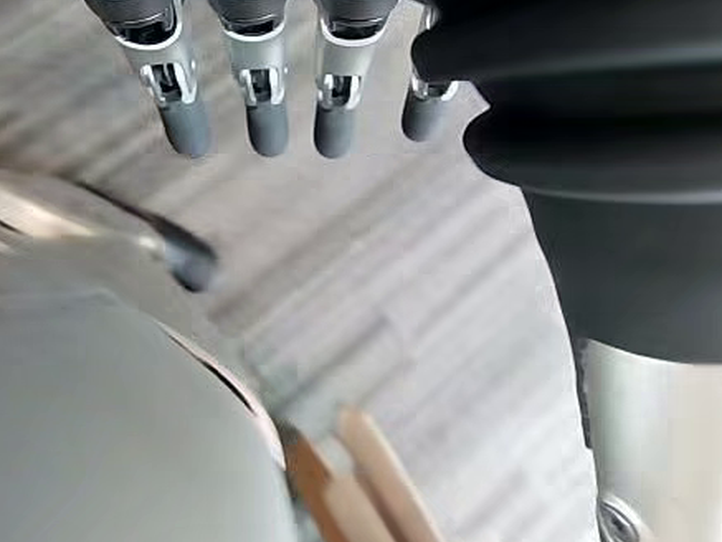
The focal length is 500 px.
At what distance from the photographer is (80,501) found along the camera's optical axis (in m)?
0.105

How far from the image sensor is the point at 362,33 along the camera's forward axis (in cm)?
14.2

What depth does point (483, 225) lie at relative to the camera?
2.244ft

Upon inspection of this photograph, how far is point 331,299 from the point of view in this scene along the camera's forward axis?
63.1cm

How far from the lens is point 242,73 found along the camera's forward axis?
0.509ft

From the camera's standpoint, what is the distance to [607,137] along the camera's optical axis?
0.062 meters

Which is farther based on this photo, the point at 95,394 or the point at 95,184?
the point at 95,184

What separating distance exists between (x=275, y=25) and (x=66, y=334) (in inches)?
4.36

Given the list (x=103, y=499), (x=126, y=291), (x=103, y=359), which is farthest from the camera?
(x=126, y=291)

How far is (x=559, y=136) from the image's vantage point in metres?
0.066

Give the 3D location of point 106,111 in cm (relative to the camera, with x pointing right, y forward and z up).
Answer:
(-27.4, 50.8, 17.2)

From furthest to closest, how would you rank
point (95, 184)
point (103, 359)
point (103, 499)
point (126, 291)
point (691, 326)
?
1. point (95, 184)
2. point (126, 291)
3. point (103, 359)
4. point (103, 499)
5. point (691, 326)

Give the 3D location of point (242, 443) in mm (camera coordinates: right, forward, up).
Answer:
(-34, 143, -49)

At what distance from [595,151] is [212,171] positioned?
1.796 ft

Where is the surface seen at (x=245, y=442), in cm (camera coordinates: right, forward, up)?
(-3.4, 14.4, -4.9)

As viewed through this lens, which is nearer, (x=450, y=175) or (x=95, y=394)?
(x=95, y=394)

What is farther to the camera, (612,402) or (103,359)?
(103,359)

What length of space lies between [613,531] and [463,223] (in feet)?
1.872

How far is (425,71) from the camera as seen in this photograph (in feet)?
0.236

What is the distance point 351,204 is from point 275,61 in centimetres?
47.4

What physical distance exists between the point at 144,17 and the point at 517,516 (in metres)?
0.810

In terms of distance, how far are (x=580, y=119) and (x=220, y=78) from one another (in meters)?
0.560

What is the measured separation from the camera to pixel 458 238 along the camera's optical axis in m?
0.675
